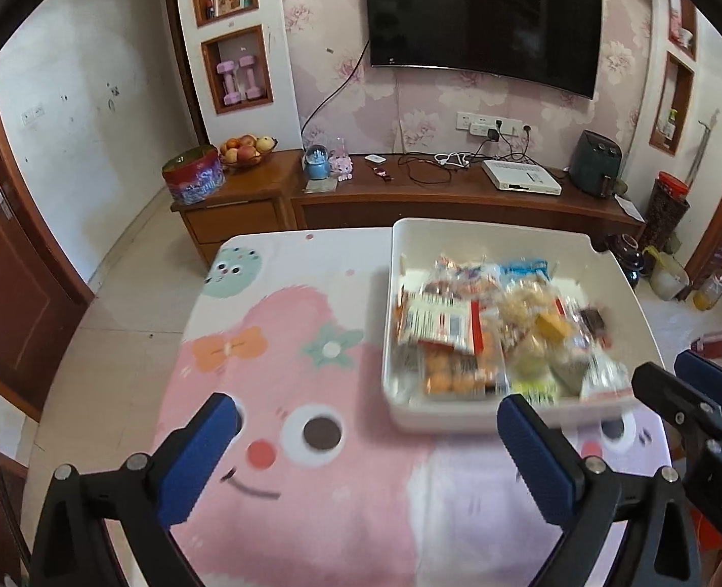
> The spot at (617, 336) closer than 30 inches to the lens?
yes
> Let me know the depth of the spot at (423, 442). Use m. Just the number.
0.280
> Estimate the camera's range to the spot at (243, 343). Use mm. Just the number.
376
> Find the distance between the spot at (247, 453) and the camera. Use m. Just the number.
0.280
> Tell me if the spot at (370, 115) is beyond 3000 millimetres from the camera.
no
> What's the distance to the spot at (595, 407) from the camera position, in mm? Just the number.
209
